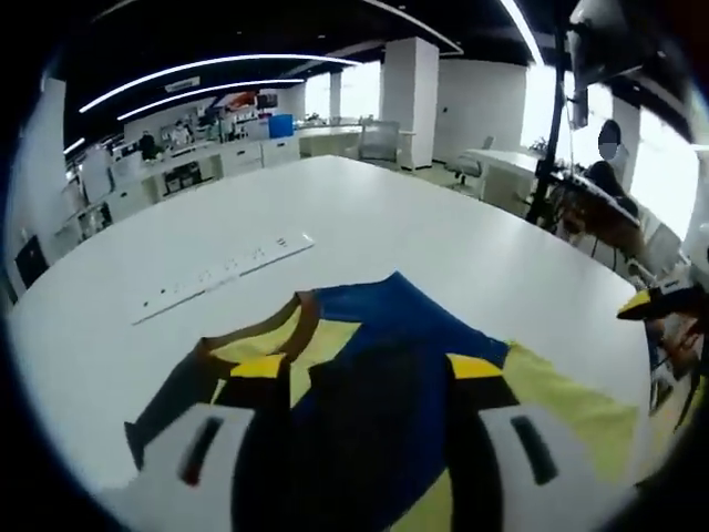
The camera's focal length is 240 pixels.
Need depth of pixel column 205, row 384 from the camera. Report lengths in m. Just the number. 0.15
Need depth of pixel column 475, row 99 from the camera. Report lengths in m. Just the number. 3.57
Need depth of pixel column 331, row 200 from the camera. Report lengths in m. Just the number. 0.49
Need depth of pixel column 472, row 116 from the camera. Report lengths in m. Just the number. 3.82
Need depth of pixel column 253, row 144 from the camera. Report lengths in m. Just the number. 1.79
